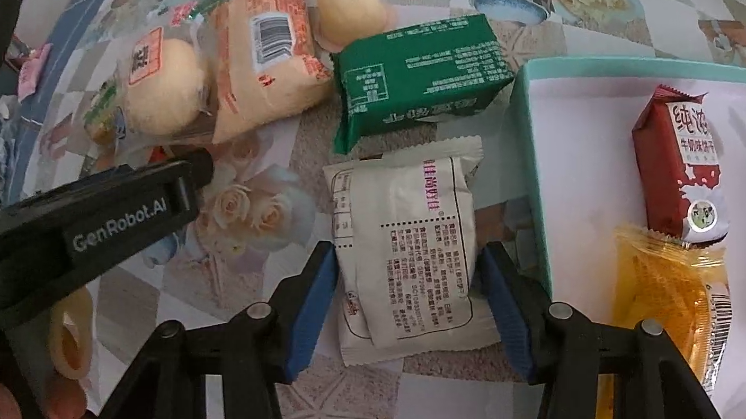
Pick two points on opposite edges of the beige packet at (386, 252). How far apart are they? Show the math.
Actual size ≈ 4.8 cm
Opposite edges: (338, 257), (476, 244)
Size in the image = √((476 − 338)² + (257 − 244)²) = 139 px
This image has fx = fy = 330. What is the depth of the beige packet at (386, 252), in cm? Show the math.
Distance = focal length × actual size / size in the image = 330 × 4.8 / 139 = 11.4 cm
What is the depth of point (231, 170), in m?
0.148
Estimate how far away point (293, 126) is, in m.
0.153
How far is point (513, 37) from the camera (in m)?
0.160
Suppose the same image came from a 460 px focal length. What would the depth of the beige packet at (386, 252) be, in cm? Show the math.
Distance = focal length × actual size / size in the image = 460 × 4.8 / 139 = 15.9 cm
